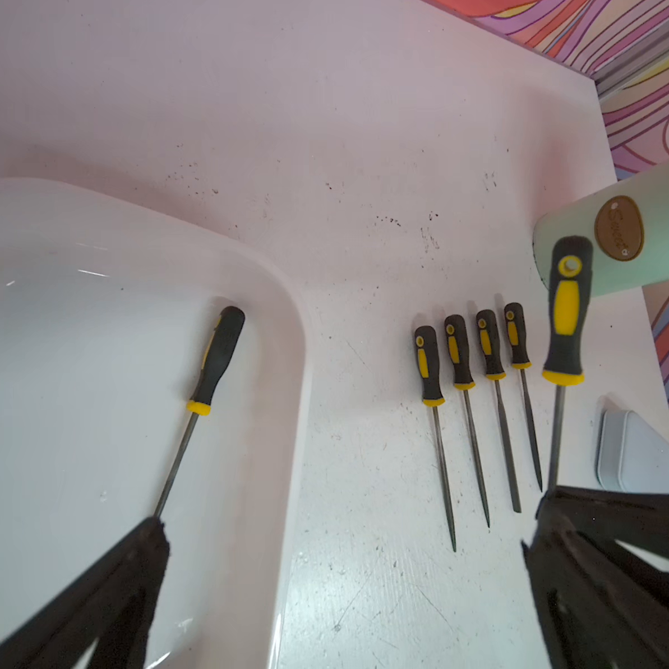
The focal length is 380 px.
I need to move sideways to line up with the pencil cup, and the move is 271 mm to the right.
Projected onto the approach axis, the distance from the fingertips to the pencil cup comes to 274 mm.
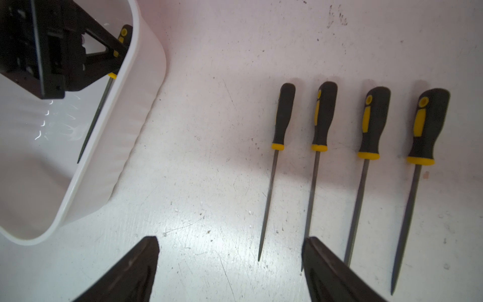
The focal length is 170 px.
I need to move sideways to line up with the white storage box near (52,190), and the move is 243 mm to the left.
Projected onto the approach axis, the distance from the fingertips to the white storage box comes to 115 mm.
